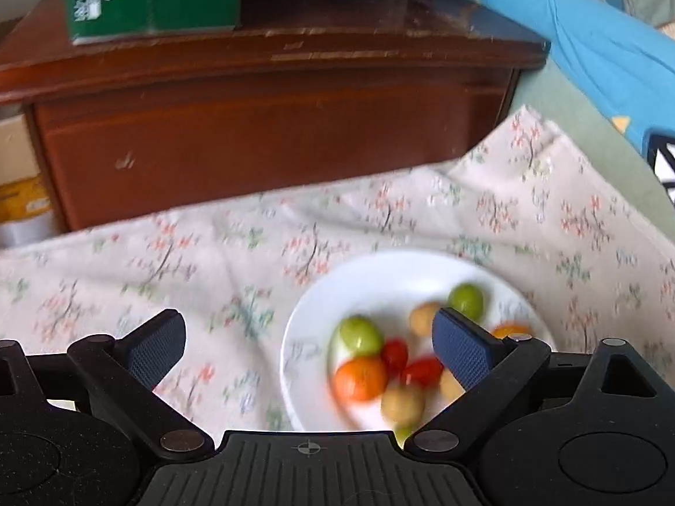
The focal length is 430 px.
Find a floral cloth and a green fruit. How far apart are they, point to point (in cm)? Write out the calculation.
Floral cloth: pixel (523, 205), depth ≈ 41.2 cm
Green fruit: pixel (359, 334), depth ≈ 26.8 cm
Gap across the image ≈ 20.7 cm
Depth gap = 41.2 - 26.8 = 14.4 cm
Straight-line distance = √(gap across the image² + depth gap²) = √(20.7² + 14.4²) = 25.2 cm
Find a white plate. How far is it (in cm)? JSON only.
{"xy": [385, 284], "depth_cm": 32.5}
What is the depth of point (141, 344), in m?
0.107
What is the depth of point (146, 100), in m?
0.285
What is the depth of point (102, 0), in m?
0.225
